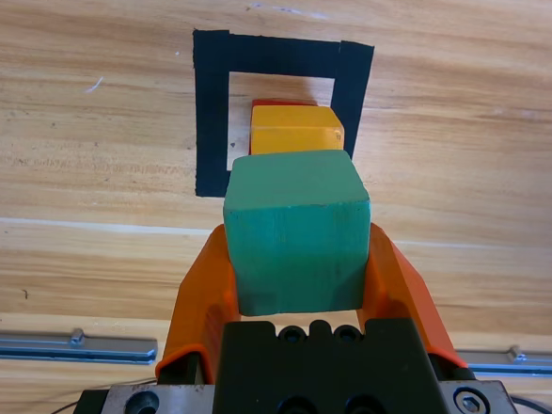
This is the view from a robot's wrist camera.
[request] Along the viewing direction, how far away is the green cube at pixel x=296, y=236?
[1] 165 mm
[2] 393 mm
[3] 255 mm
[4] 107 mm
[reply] 4
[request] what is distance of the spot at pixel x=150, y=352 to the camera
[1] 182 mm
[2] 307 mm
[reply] 2
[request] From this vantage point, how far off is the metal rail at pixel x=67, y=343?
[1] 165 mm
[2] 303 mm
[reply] 2
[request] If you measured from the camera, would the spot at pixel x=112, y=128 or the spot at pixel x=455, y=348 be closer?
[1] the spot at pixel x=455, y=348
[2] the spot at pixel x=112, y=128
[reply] 2
